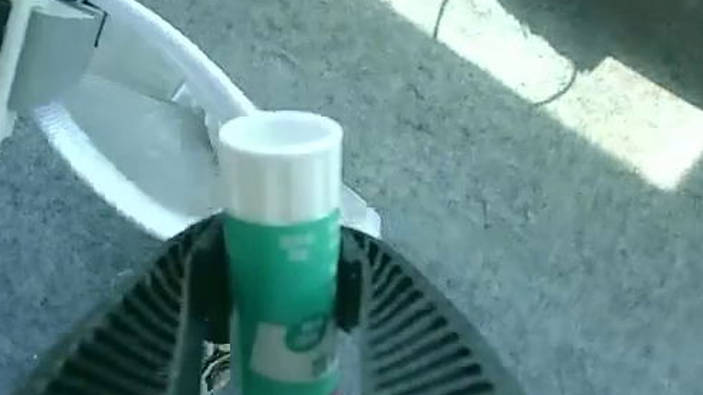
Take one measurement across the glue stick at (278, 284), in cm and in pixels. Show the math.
True size ≈ 1.9 cm
Opposite edges: (232, 284), (335, 284)
Size in pixels = 335 - 232 = 103 px
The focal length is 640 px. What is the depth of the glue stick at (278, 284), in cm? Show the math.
Depth = focal length × true size / size in pixels = 640 × 1.9 / 103 = 11.8 cm
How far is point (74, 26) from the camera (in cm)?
15.2
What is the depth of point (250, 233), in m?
0.113
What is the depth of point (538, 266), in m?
0.363
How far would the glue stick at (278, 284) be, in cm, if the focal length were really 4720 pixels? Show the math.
Depth = focal length × true size / size in pixels = 4720 × 1.9 / 103 = 87.1 cm
